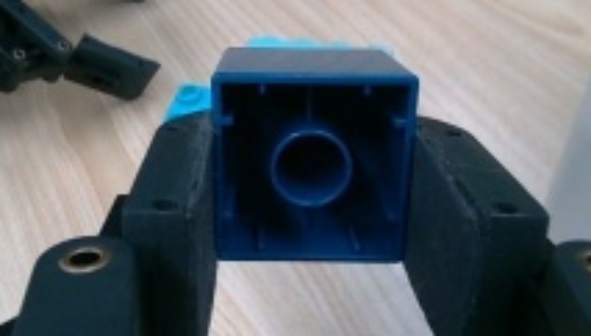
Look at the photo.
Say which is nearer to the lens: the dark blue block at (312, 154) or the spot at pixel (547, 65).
Should be the dark blue block at (312, 154).
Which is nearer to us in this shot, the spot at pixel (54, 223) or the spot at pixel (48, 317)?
The spot at pixel (48, 317), it seems.
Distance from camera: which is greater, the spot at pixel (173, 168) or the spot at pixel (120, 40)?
The spot at pixel (120, 40) lies farther out.
